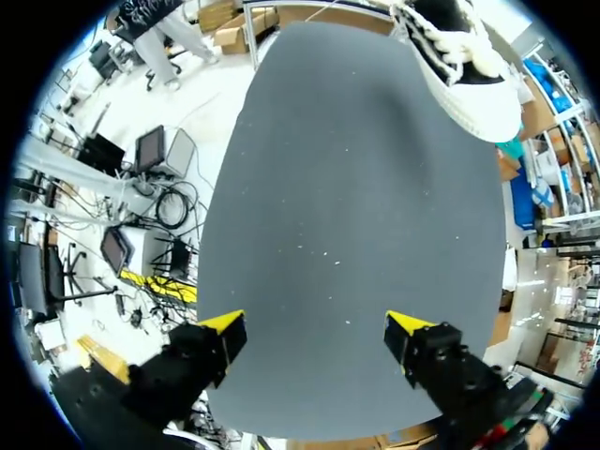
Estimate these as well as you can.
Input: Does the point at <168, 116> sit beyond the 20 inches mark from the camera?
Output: yes
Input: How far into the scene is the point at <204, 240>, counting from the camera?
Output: That's 11.1 inches.
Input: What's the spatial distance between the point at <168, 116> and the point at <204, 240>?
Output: About 61.8 inches, straight-line.
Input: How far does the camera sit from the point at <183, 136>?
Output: About 30.3 inches from the camera.
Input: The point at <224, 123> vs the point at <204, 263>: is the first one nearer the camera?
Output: no
